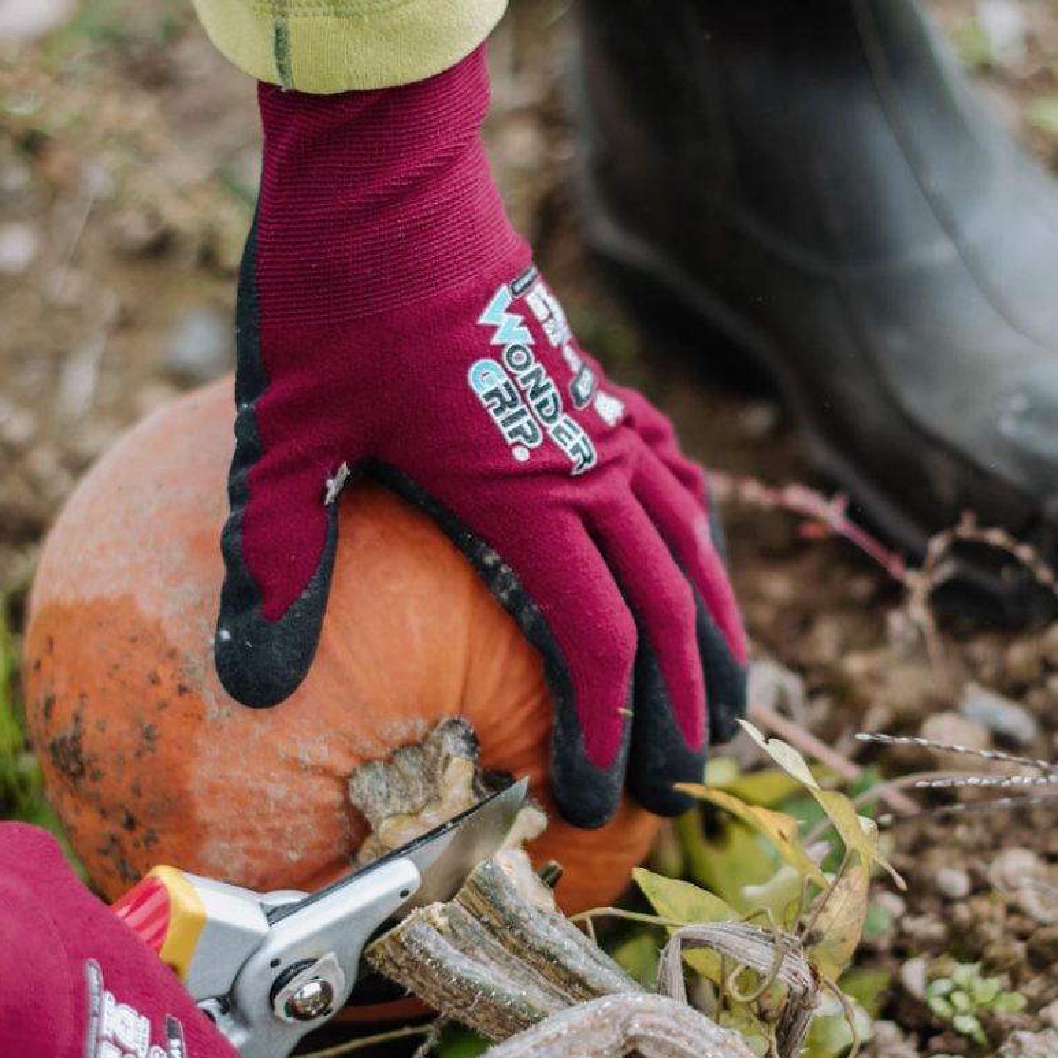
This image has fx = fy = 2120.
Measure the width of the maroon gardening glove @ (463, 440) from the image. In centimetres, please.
10.4 cm

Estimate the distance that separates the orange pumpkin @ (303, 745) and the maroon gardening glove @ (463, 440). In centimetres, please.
8.5 cm

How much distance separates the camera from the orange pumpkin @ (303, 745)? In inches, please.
20.4 in

